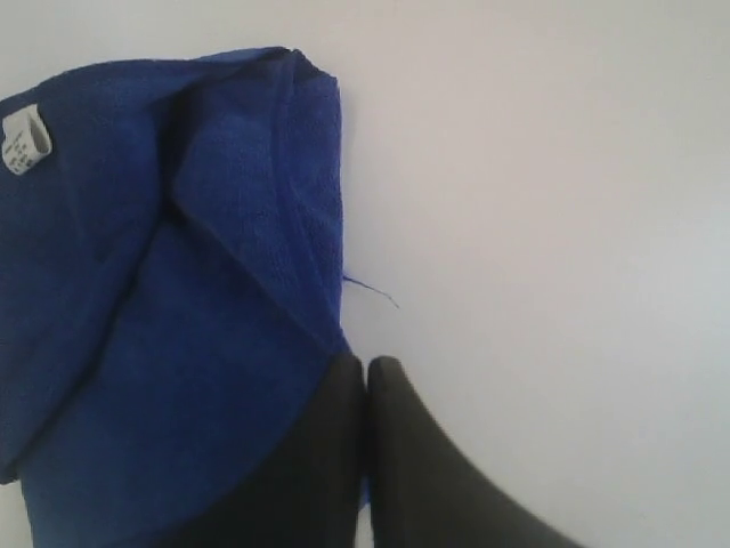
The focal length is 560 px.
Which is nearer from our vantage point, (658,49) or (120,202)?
(120,202)

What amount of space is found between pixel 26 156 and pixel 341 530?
21.2cm

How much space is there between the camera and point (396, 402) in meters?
0.095

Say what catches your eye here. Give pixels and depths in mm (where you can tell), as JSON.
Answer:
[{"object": "loose thread", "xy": [371, 288]}, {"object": "towel", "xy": [170, 344], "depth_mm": 214}, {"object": "tag", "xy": [23, 143], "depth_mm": 219}]

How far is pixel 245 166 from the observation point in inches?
8.40

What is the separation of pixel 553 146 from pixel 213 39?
0.187 m

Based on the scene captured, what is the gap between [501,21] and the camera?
0.315 metres

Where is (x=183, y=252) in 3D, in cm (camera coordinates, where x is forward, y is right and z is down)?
(22.5, -7.2, 0.1)

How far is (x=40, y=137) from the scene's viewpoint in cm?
21.8

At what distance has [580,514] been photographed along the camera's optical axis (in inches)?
8.96

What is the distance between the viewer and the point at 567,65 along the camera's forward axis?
30.6cm

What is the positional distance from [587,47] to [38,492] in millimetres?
331

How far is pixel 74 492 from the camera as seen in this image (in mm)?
206

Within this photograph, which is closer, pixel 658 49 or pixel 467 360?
pixel 467 360

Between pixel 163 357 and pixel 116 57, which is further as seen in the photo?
pixel 116 57

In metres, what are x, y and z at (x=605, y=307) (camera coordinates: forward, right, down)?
(0.259, 0.111, 0.027)

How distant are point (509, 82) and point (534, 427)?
0.175m

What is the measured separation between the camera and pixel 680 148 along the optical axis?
0.291 metres
